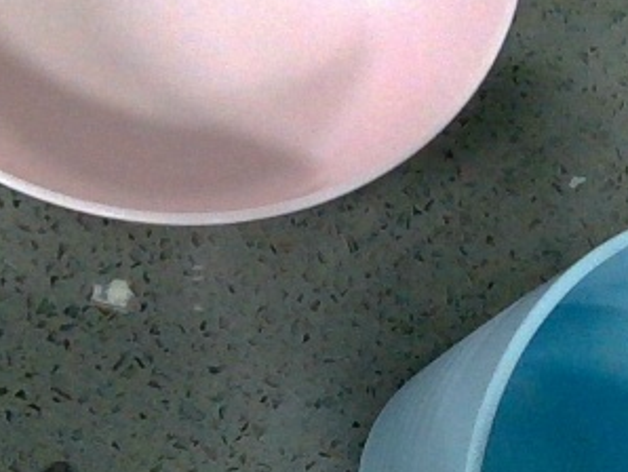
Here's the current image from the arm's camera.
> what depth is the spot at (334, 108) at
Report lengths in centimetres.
17.3 centimetres
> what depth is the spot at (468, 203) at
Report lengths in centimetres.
18.4 centimetres
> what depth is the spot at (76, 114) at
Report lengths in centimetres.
16.6 centimetres
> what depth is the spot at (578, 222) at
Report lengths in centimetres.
18.9 centimetres
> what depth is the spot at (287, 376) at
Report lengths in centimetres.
16.6 centimetres
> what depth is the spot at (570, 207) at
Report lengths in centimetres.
19.0 centimetres
